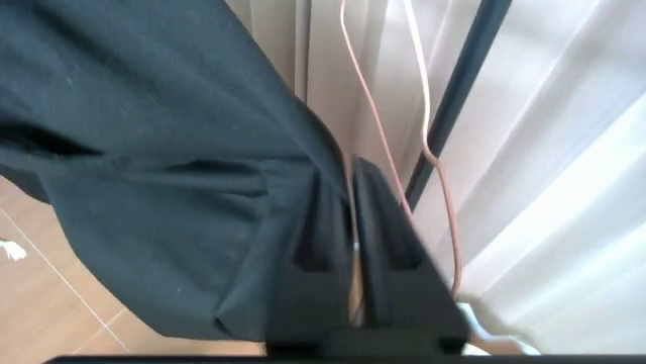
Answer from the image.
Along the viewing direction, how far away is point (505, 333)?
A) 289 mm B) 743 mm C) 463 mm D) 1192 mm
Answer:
D
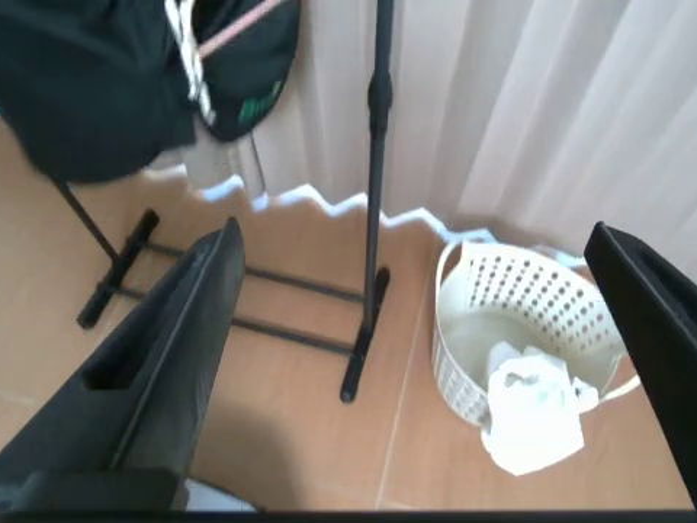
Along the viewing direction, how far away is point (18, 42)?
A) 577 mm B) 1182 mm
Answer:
A
